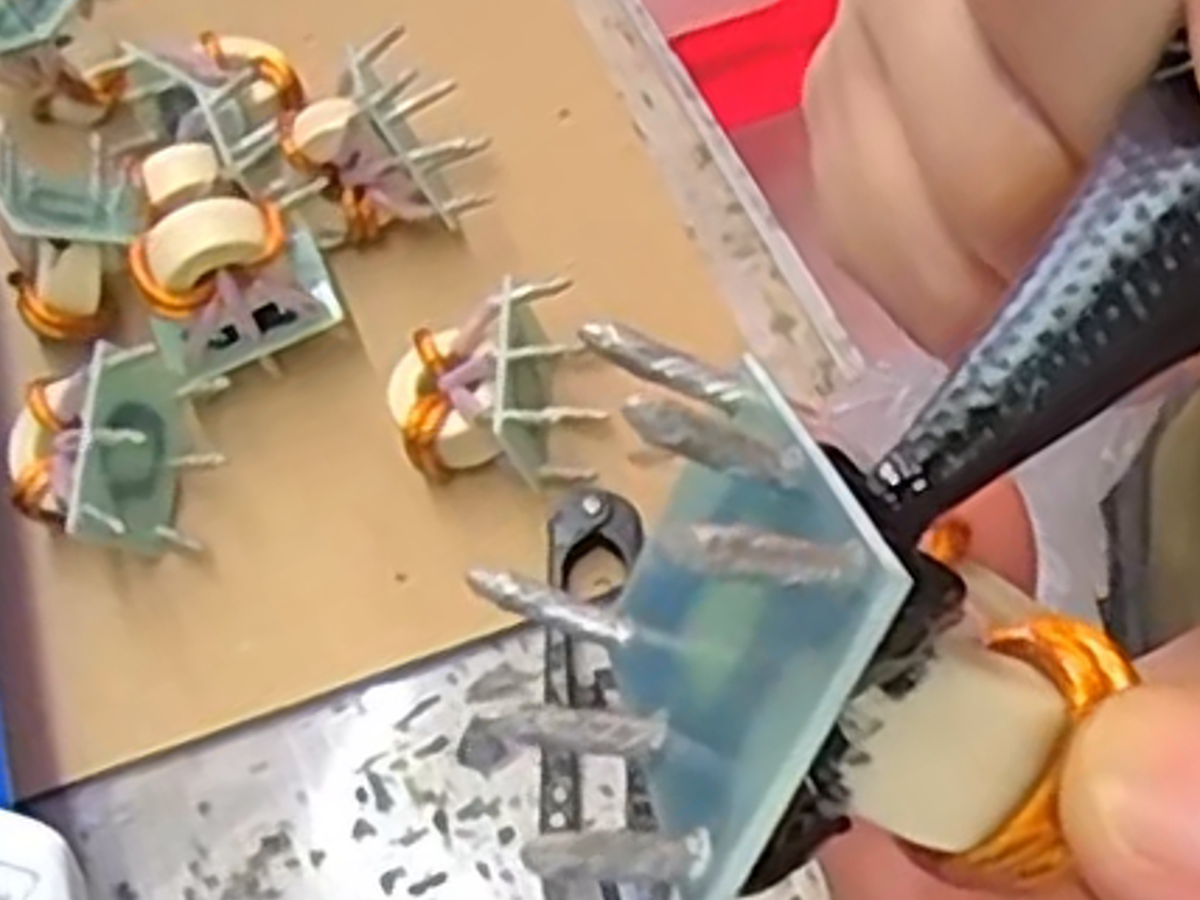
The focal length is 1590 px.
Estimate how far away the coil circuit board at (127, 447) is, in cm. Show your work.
Endpoints: (6, 457), (222, 457)
Physical size ~ 4.4 cm
Apparent size = 222 - 6 = 216 px
Distance from the camera = focal length * physical size / apparent size = 1590 * 4.4 / 216 = 32.4 cm
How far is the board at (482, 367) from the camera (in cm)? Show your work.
Endpoints: (389, 413), (606, 414)
Physical size ~ 4.5 cm
Apparent size = sqrt((606 - 389)**2 + (414 - 413)**2) = 217 px
Distance from the camera = focal length * physical size / apparent size = 1590 * 4.5 / 217 = 33.0 cm
